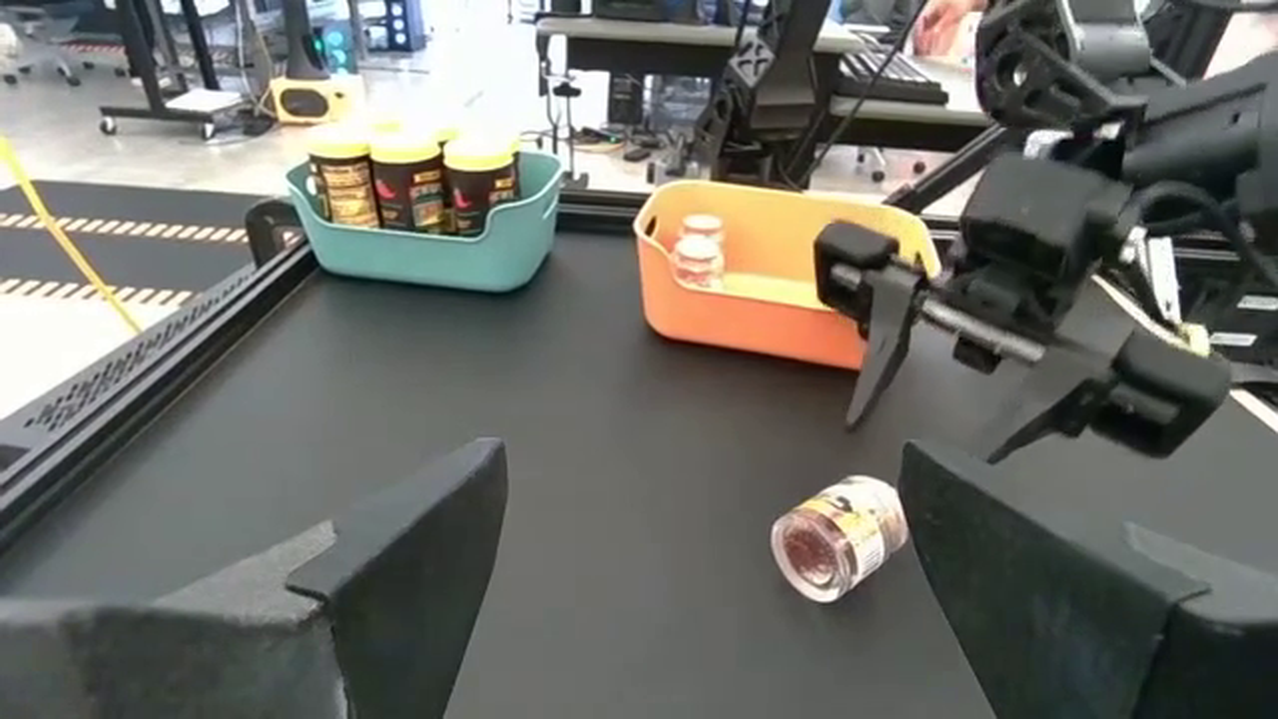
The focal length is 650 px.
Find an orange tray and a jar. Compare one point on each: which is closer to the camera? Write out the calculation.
Orange tray: pixel (765, 316), depth ≈ 44.1 cm
Jar: pixel (841, 532), depth ≈ 27.6 cm
Compare the depths: 27.6 < 44.1
Closer to the camera: jar
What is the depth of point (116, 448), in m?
0.349
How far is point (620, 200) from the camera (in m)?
0.677
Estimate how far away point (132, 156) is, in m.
3.231
